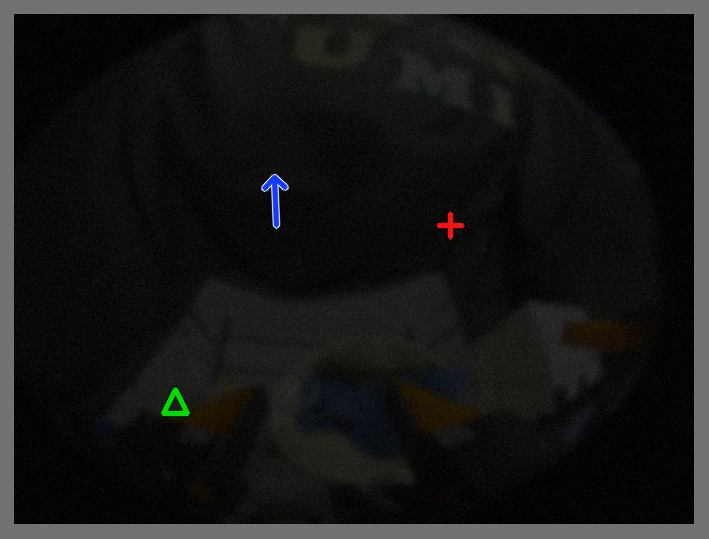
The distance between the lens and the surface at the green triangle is 579 mm.
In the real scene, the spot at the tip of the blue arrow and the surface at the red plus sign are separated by 946 mm, point to point.
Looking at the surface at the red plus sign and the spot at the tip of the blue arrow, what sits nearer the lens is the spot at the tip of the blue arrow.
